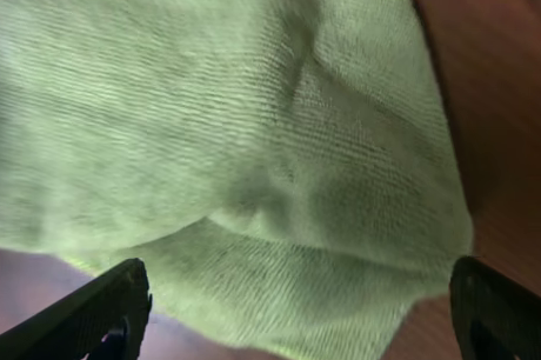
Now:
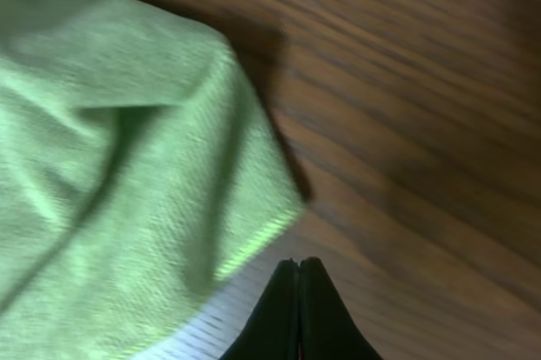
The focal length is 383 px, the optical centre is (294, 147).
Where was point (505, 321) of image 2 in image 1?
out of view
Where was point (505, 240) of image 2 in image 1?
out of view
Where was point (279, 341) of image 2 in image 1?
on the gripper
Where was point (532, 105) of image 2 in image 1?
out of view
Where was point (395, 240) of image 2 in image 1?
out of view
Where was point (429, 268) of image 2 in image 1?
out of view
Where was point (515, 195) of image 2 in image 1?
out of view
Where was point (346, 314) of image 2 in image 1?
on the gripper
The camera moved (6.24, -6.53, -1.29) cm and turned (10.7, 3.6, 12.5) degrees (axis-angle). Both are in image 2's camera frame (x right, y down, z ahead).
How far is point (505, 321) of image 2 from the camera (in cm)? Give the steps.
Match in image 1: out of view, so can't triangulate
Estimated depth: about 15.6 cm
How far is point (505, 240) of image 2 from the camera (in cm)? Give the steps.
Match in image 1: out of view, so can't triangulate
Estimated depth: about 15.7 cm
